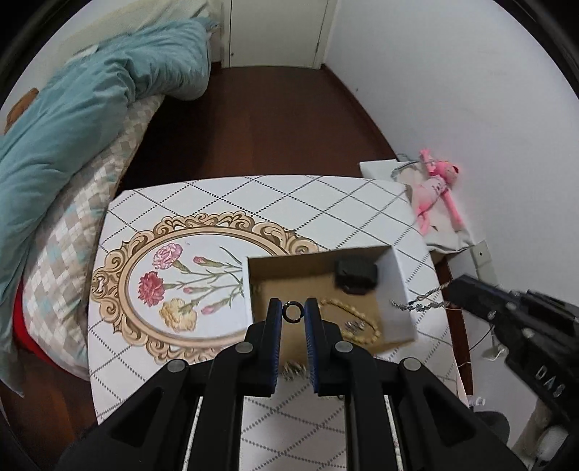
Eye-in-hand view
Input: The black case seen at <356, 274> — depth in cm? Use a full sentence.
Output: The distance from the camera to the black case seen at <356, 274> comes out to 24.8cm.
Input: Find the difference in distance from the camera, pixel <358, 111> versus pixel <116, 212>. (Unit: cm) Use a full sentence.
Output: Along the viewing axis, pixel <358, 111> lies beyond pixel <116, 212> by 98.8cm.
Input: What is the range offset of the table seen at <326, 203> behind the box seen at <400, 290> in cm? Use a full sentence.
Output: The table seen at <326, 203> sits deeper in the scene than the box seen at <400, 290>, by 11.6cm.
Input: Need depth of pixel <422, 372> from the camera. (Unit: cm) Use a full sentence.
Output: The z-distance from the camera to pixel <422, 372> is 5.9cm.
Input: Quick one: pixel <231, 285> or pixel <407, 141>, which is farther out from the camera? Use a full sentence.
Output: Checking pixel <407, 141> against pixel <231, 285>, the farther from the camera turns out to be pixel <407, 141>.
